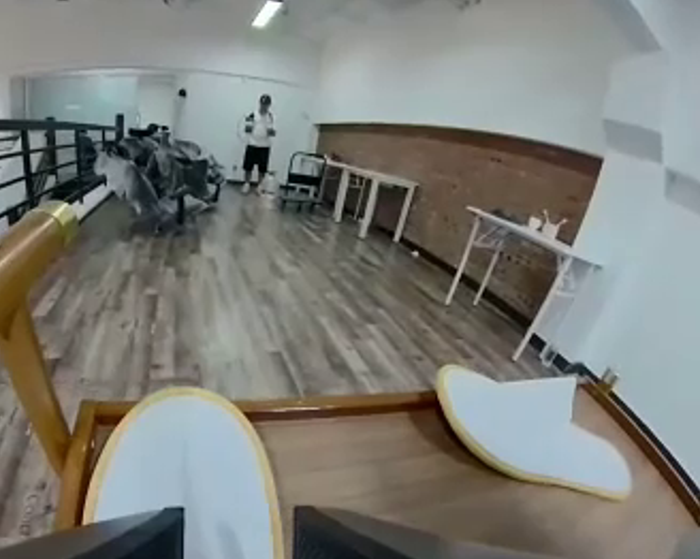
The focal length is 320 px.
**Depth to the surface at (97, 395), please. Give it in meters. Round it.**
0.84 meters.

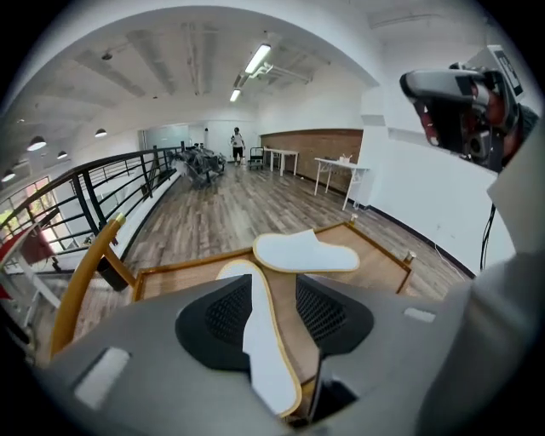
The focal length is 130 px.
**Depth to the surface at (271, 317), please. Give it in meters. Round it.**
0.18 meters.

